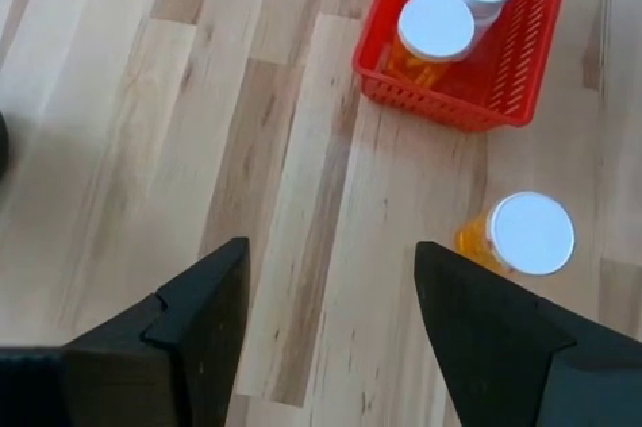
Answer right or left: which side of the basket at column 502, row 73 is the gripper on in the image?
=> left
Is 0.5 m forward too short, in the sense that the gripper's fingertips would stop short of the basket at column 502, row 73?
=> no
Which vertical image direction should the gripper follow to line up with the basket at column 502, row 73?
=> up
